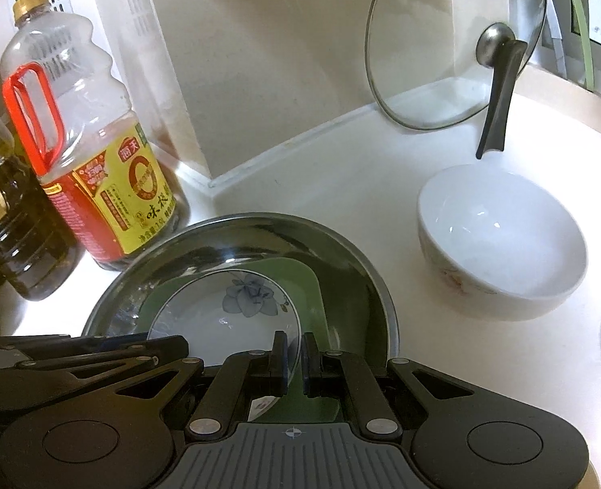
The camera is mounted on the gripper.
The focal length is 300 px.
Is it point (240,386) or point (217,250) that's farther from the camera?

Point (217,250) sits farther back.

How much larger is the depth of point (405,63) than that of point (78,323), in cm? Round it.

That's about 10 cm.

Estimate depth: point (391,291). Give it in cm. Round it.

21 cm from the camera.

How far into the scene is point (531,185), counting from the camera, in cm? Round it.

It's about 18 cm away.

